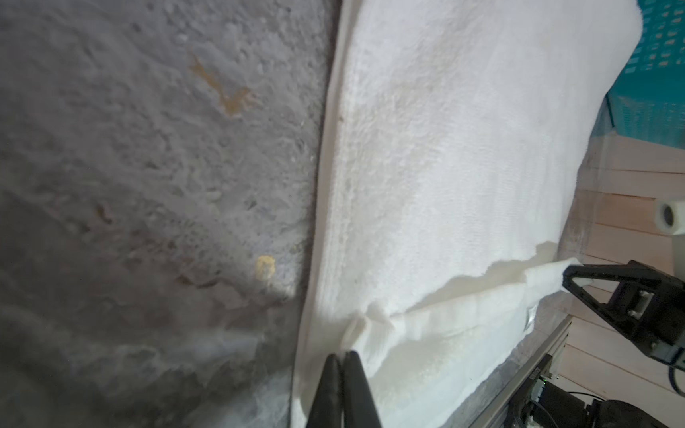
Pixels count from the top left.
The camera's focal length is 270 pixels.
Question: I want to know how far the surface at (x=351, y=368) is from the surface at (x=268, y=298).
Options: 33 millimeters | 58 millimeters | 101 millimeters | 176 millimeters
Answer: 33 millimeters

Question: What's the range from the camera to the surface at (x=554, y=122)?
Options: 194 millimeters | 112 millimeters
Answer: 194 millimeters

Question: How distant is the surface at (x=554, y=122) from the surface at (x=385, y=89)?
Options: 178 millimeters | 270 millimeters
Answer: 178 millimeters

Question: The surface at (x=351, y=368): less than 100 millimeters from camera?
Options: No | Yes
Answer: Yes

